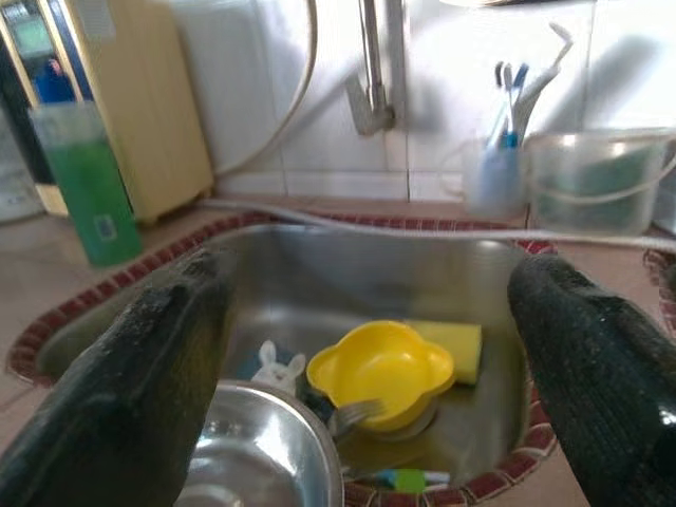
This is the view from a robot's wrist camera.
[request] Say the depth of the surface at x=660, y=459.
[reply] 56 mm.
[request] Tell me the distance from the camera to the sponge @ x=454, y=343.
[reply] 483 mm.
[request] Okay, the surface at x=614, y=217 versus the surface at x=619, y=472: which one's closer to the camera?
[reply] The surface at x=619, y=472.
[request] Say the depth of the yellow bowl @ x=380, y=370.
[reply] 441 mm.
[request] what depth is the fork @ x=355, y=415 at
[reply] 394 mm.
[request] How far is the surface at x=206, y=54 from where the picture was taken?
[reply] 612 mm.
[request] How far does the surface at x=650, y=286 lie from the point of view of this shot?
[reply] 321 mm.
